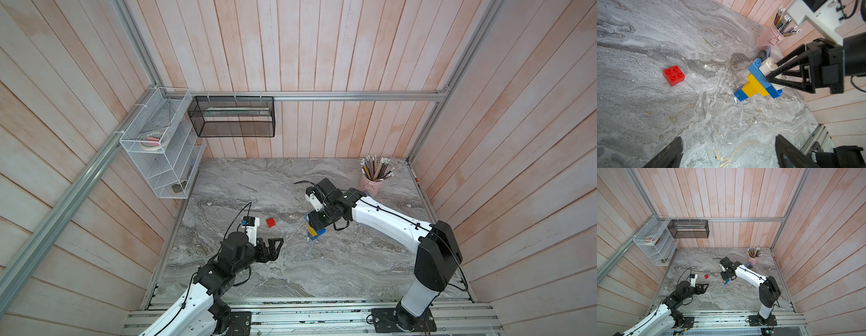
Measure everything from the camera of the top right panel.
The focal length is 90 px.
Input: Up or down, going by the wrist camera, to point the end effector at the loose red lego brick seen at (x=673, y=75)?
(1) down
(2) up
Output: 2
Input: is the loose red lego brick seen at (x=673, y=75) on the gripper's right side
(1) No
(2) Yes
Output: 1
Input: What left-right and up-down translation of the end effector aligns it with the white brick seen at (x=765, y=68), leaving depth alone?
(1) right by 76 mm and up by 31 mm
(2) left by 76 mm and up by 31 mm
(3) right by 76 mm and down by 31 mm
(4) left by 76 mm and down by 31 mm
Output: 1
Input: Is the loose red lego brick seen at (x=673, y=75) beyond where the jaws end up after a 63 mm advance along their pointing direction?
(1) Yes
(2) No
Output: 1
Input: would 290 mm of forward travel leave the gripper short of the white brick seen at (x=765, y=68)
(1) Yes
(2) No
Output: 2
